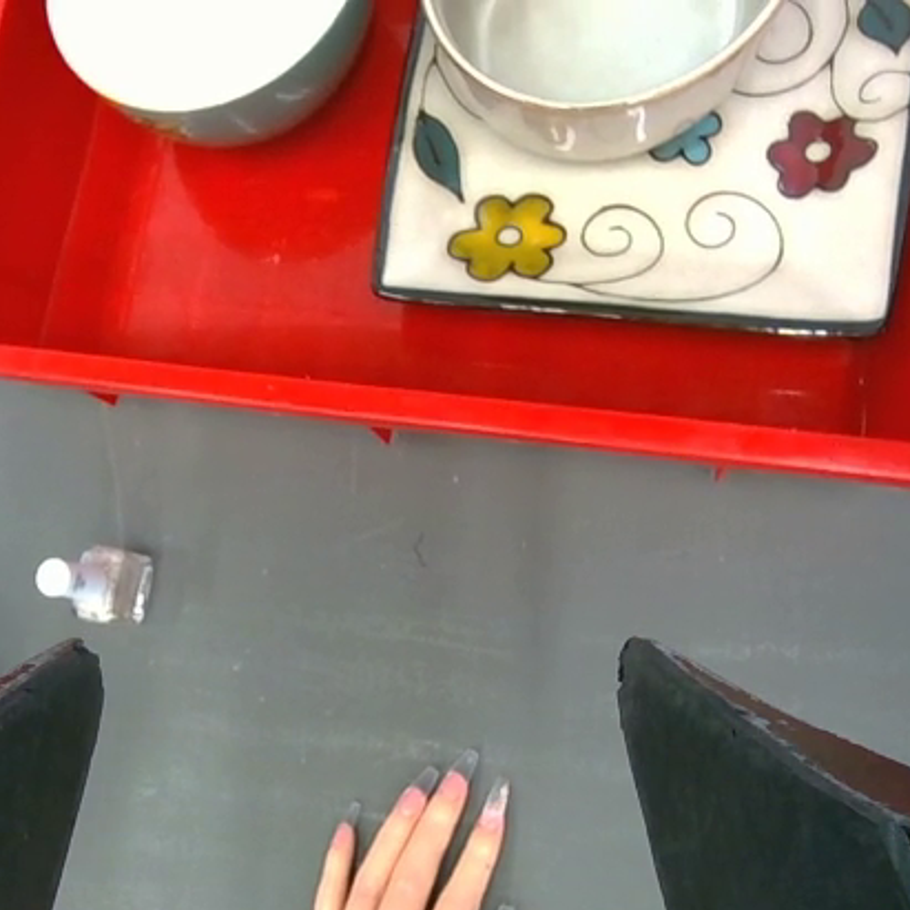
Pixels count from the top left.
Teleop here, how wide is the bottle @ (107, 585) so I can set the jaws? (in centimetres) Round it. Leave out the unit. 3
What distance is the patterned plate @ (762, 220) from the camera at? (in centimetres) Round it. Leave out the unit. 35
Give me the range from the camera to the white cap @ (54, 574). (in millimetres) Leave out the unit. 373
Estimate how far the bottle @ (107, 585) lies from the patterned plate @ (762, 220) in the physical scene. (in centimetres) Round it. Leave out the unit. 33
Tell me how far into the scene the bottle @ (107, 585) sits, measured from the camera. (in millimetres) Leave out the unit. 401
